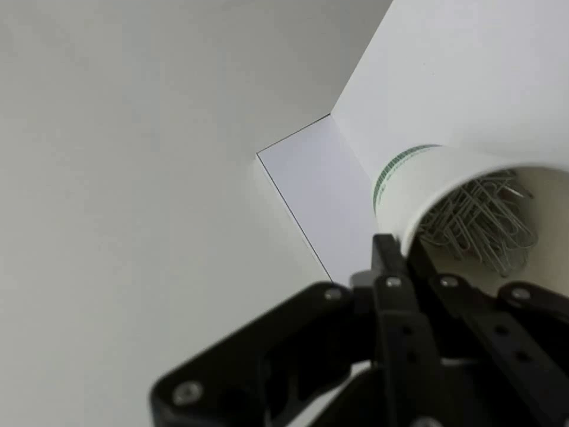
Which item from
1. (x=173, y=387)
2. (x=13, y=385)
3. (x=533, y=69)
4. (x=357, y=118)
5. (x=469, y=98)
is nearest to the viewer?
(x=173, y=387)

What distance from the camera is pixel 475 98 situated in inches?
10.38

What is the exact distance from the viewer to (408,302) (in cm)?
11.3

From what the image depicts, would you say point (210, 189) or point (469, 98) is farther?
point (210, 189)

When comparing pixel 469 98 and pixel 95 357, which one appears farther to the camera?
pixel 95 357

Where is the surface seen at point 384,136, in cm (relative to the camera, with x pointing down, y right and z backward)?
(-7.2, 9.3, -39.9)

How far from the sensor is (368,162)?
46.2cm

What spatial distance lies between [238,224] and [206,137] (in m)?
0.108

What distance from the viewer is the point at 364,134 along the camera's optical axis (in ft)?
1.422

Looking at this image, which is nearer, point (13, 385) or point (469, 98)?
point (469, 98)

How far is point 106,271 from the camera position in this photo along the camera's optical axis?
0.495m

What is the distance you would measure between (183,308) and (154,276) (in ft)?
0.158

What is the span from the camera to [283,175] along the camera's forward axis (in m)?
0.471

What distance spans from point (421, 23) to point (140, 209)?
0.359 m

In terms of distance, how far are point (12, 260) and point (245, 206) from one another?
0.252m

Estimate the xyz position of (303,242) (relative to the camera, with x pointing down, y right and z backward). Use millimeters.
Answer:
(35, 23, -518)

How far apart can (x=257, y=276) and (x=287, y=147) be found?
155 millimetres

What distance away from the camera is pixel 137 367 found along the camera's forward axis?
1.616 ft

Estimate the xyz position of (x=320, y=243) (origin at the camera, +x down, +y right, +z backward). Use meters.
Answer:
(0.033, 0.041, -0.482)

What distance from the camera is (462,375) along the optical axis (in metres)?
0.090

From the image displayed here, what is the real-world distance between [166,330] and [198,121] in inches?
9.51

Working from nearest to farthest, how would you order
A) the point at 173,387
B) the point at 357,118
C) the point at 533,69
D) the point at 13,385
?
the point at 173,387 < the point at 533,69 < the point at 357,118 < the point at 13,385

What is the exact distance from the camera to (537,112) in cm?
22.6
